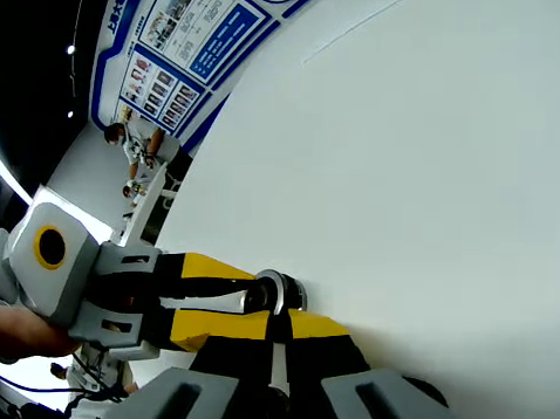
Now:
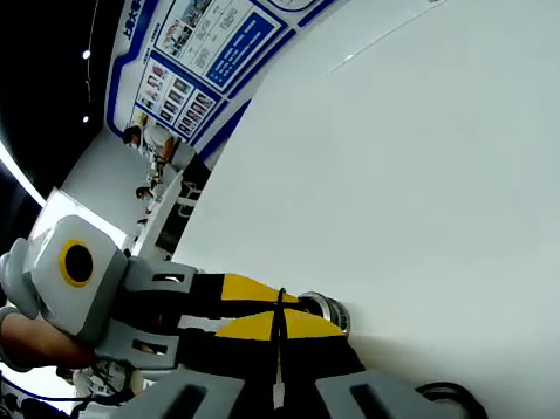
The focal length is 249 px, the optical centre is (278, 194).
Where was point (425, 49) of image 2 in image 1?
[399, 33]
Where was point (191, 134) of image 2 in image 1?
[175, 126]
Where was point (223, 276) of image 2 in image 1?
[184, 255]
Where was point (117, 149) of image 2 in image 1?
[103, 143]
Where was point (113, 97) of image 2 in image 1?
[97, 91]
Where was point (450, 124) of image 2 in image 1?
[419, 102]
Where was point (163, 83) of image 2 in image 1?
[147, 76]
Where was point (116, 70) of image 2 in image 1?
[100, 64]
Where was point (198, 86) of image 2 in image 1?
[182, 78]
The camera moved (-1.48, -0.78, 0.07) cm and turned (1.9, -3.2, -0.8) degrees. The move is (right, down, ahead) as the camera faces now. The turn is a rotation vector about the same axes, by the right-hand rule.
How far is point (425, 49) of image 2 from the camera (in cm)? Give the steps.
Same point in image 1: (399, 33)
Lens distortion: too large to triangulate
Depth ≈ 19.9 cm
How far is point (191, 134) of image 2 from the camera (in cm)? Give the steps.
Same point in image 1: (175, 126)
Lens distortion: too large to triangulate
Depth ≈ 335.7 cm
